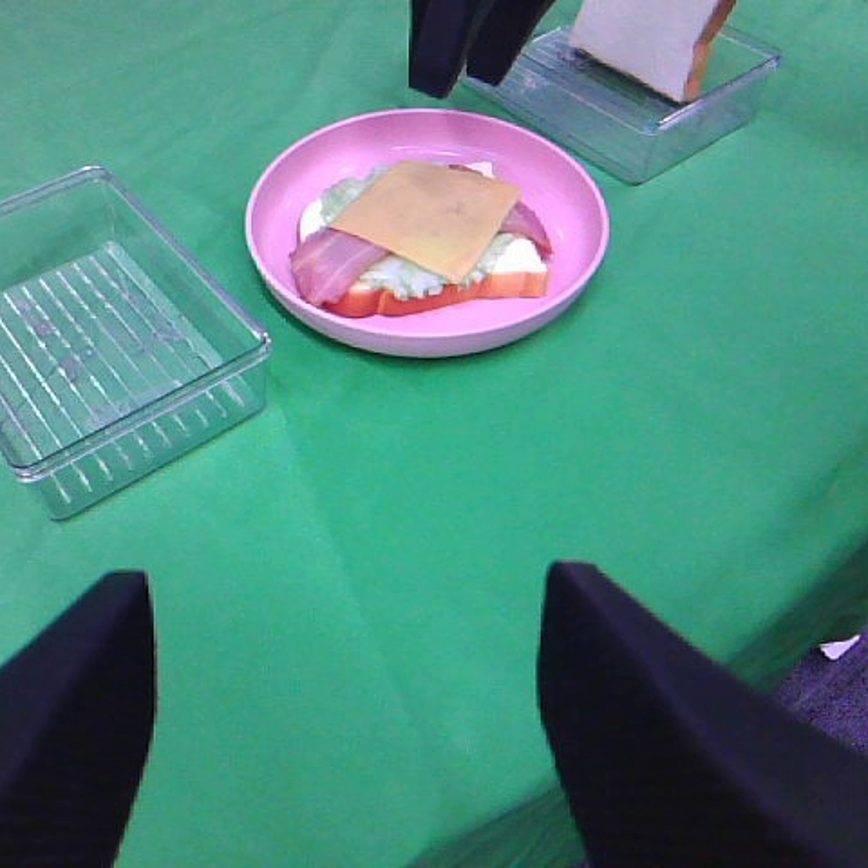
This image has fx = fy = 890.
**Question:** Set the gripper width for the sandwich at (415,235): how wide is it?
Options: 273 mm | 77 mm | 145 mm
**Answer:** 145 mm

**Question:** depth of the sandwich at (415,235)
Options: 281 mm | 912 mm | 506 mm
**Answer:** 506 mm

